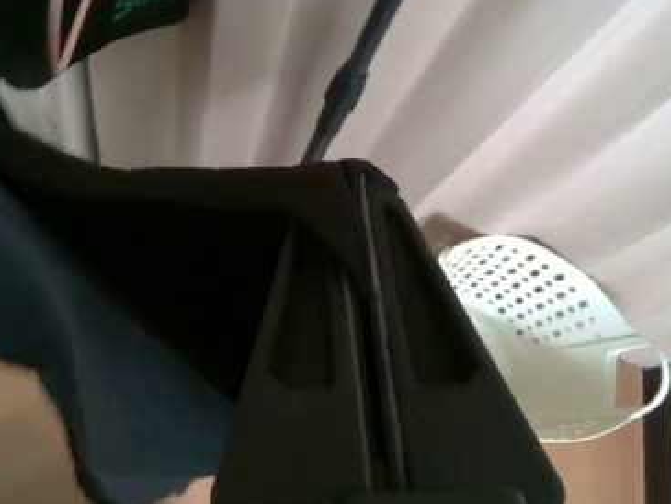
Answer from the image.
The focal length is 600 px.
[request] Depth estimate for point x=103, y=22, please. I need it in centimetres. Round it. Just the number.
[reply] 70
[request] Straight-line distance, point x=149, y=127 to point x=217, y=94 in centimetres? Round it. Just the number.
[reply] 26
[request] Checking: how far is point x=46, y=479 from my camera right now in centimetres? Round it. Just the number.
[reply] 110
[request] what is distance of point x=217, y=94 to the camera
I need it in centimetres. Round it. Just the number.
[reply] 89
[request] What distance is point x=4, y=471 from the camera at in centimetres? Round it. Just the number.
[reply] 109
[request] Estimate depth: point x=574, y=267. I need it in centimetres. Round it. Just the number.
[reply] 122
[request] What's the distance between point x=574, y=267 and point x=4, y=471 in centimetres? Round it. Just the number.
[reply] 116
